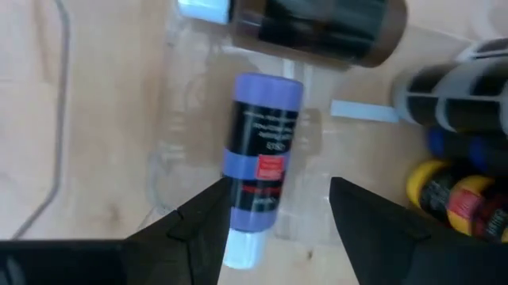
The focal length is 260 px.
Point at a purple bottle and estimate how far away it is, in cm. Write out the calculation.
Position in the image: (260, 150)
Edges: (240, 268), (270, 75)
Size in pixels = √((270 − 240)² + (268 − 75)²) = 195 px
Real size ≈ 9.9 cm
Distance = focal length × real size ÷ size in pixels = 260 × 9.9 ÷ 195 = 13.2 cm
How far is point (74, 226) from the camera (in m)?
0.15
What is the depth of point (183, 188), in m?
0.15
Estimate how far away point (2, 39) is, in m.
0.13
